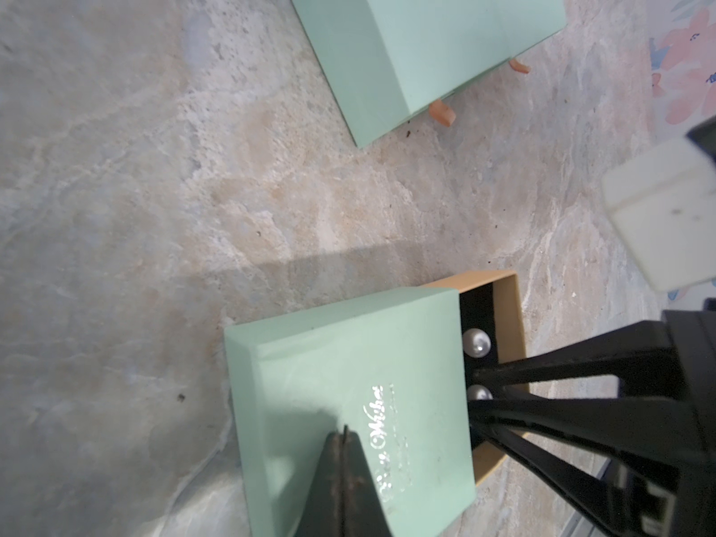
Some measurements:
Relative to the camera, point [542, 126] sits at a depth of 10 inches.
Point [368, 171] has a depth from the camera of 6 inches.
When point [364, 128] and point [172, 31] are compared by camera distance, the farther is point [364, 128].
